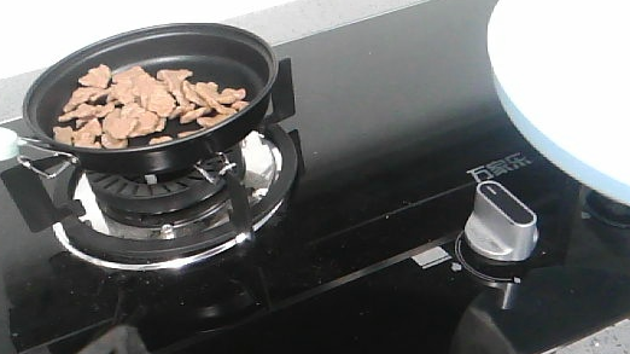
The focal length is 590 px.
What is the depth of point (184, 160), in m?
0.345
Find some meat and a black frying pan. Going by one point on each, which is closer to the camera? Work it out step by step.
Meat: at (133, 103), depth ~ 39.4 cm
Black frying pan: at (229, 56), depth ~ 43.4 cm
Depths: 39.4 < 43.4
Answer: meat
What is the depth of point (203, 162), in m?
0.384
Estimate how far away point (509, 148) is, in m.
0.433
